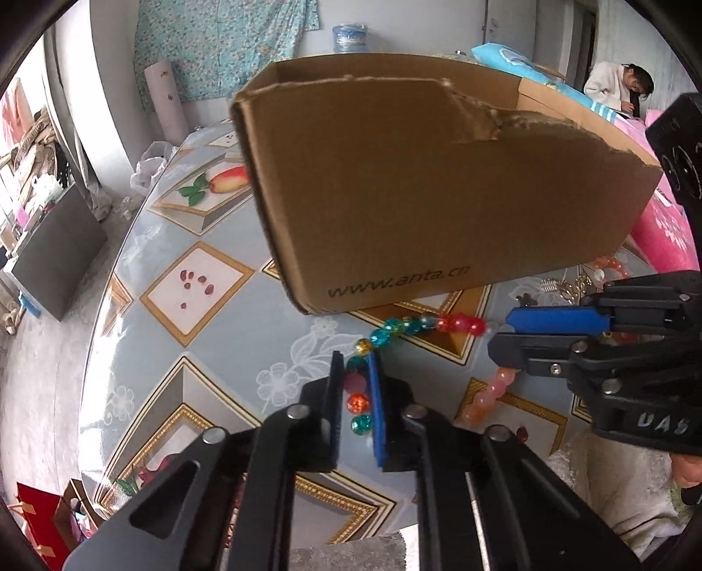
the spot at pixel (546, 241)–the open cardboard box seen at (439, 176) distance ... 10.4 centimetres.
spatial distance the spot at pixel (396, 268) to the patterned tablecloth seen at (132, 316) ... 19.2 centimetres.
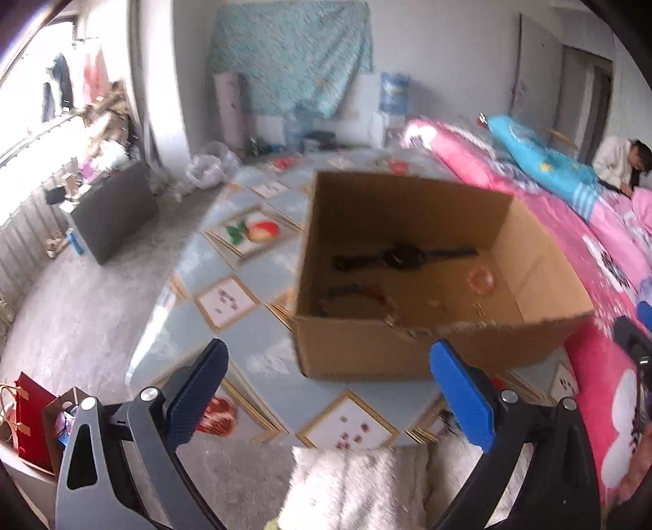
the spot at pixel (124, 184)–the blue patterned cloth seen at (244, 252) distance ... 132.8 centimetres.
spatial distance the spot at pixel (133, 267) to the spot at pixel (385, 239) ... 129.3 centimetres.
